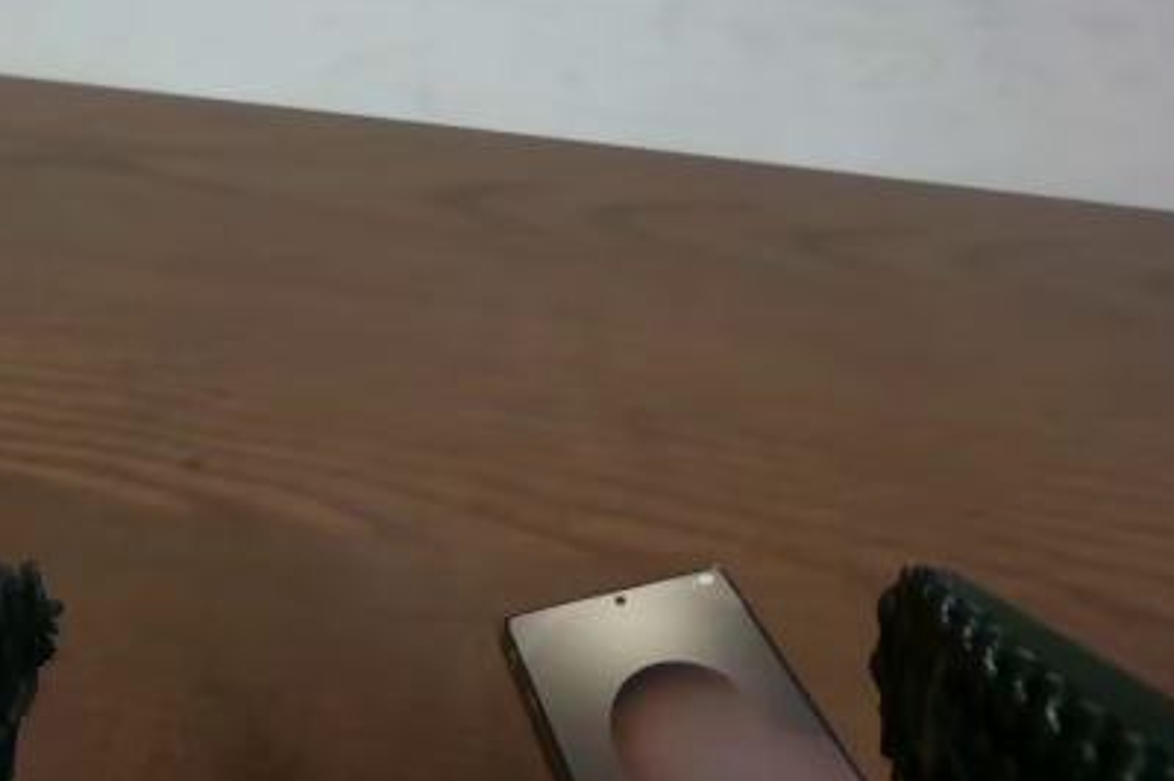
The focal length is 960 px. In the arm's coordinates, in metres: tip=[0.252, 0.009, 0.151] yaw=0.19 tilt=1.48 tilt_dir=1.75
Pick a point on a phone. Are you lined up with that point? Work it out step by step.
Phone: pixel (682, 726)
Where the gripper would land, going straight down: below the image
Error right in the image: about 0.074 m
Error up in the image: about 0.093 m
Image right, in the arm's axes = (cos(yaw), sin(yaw)) = (cos(0.19), sin(0.19)) = (0.982, 0.189)
Image up, in the arm's axes = (-sin(yaw), cos(yaw)) = (-0.189, 0.982)
Move = error right * image right + error up * image up = 0.074 * (0.982, 0.189) + 0.093 * (-0.189, 0.982) = (0.055, 0.105) m
Goal = tip + move = (0.252, 0.009) + (0.055, 0.105) = (0.307, 0.114) m
Length of the move = sqrt(0.055^2 + 0.105^2) = 0.119 m
Lined up (within 0.02 m)? 0.119 >= 0.02, so no
